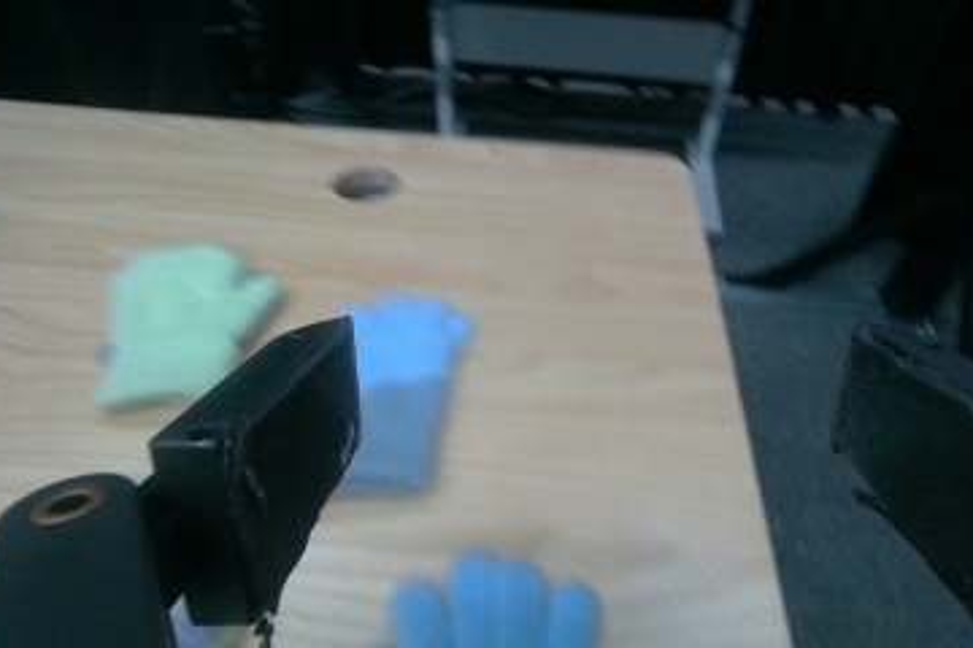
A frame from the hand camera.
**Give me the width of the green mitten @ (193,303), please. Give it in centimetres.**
A grasp on the green mitten @ (193,303) requires a jaw opening of about 7.2 cm.

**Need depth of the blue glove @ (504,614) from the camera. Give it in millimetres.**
In camera coordinates, the blue glove @ (504,614) has a depth of 212 mm.

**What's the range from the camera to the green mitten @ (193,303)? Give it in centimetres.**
The green mitten @ (193,303) sits 30.8 cm from the camera.

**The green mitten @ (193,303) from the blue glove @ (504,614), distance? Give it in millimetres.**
The estimated distance from the blue glove @ (504,614) to the green mitten @ (193,303) is 227 mm.

